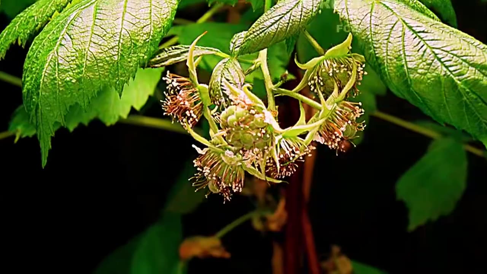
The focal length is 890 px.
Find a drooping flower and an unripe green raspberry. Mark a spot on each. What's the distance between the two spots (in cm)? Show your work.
Drooping flower: pixel (182, 100), depth ≈ 17.1 cm
Unripe green raspberry: pixel (245, 128), depth ≈ 15.5 cm
Offset in the image plane ≈ 1.3 cm
Depth offset = 17.1 − 15.5 = 1.6 cm
Straight-line distance = √(offset in the image plane² + depth offset²) = √(1.3² + 1.6²) = 2.1 cm
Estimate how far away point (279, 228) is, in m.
0.28
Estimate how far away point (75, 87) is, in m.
0.16
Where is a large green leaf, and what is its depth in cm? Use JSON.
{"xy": [97, 105], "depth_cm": 24.0}
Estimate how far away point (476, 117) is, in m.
0.15
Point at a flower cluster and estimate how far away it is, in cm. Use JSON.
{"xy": [259, 125], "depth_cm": 15.6}
